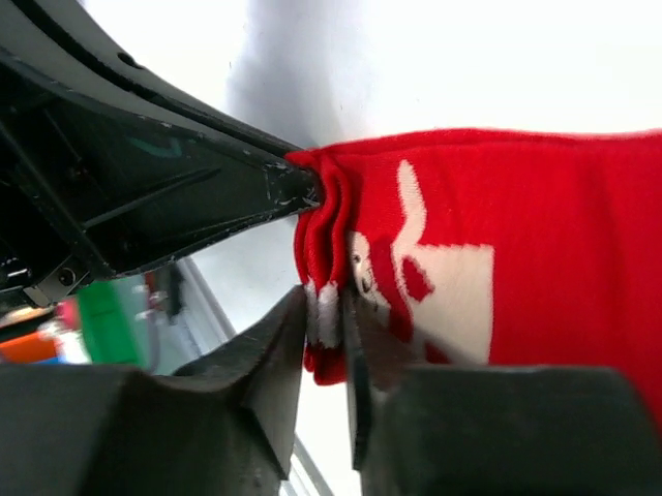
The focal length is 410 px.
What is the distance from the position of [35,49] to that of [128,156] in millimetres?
37

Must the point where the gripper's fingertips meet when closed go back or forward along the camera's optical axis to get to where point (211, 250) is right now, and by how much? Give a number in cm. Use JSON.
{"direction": "forward", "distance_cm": 12.8}

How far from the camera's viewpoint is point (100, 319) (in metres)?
0.703

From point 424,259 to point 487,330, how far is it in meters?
0.025

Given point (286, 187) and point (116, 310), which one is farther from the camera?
point (116, 310)

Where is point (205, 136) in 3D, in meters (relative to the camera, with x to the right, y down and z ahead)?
(-0.043, -0.035, 0.130)

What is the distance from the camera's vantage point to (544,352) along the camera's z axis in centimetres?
9.2

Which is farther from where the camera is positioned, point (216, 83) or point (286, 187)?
point (216, 83)

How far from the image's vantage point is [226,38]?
0.194 metres

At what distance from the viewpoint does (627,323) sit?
0.250ft

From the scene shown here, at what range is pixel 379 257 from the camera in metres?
0.127

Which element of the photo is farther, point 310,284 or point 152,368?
point 152,368

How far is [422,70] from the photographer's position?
0.351ft

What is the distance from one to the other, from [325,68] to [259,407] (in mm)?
115

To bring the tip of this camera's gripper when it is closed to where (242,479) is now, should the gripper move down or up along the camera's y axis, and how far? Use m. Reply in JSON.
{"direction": "down", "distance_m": 0.019}

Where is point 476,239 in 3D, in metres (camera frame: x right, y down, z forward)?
(0.033, -0.002, 0.099)

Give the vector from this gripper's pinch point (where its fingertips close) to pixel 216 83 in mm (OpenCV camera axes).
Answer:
(-59, -104, 63)

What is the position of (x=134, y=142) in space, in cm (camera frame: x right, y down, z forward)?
(-6.7, -3.4, 13.2)

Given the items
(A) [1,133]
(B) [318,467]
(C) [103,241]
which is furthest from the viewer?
(B) [318,467]

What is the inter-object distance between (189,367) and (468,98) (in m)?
0.086

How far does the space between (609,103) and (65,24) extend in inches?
6.16

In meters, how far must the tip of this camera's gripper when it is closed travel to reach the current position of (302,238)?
0.023

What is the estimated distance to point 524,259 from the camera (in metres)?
0.090

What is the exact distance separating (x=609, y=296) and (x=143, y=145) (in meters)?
0.135

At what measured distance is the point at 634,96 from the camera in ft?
0.235

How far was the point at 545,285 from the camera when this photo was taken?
0.087 meters

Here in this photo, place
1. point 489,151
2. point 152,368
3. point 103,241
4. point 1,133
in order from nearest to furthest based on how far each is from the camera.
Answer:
1. point 489,151
2. point 1,133
3. point 103,241
4. point 152,368
